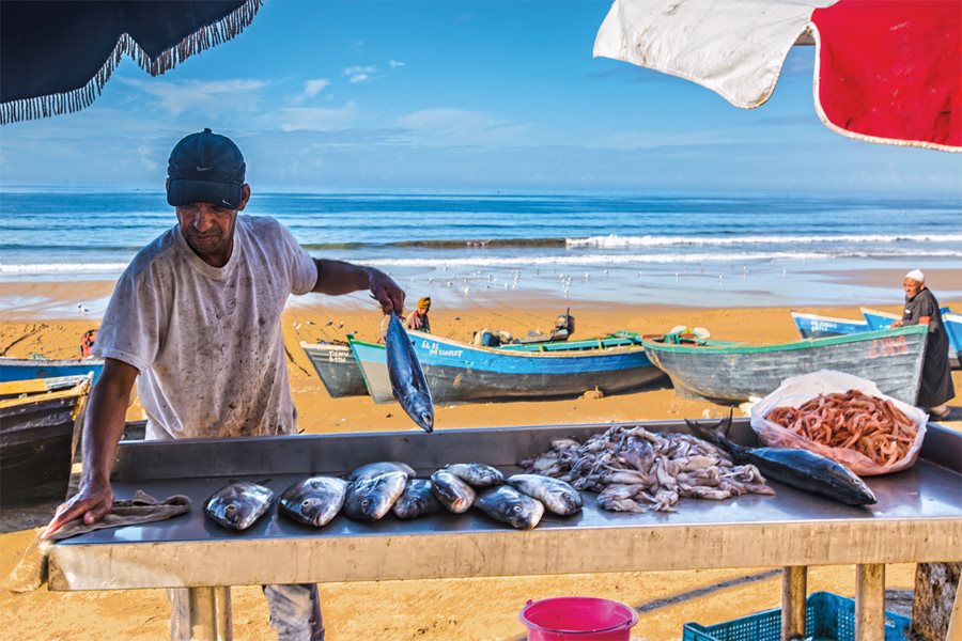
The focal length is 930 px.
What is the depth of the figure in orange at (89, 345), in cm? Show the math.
Opposite edges: (90, 329), (84, 358)
True size: about 34.9 cm
Size in pixels = sqrt((90 - 84)^2 + (358 - 329)^2) = 30 px
Distance from the camera = focal length * true size / size in pixels = 930 * 34.9 / 30 = 1081.9 cm
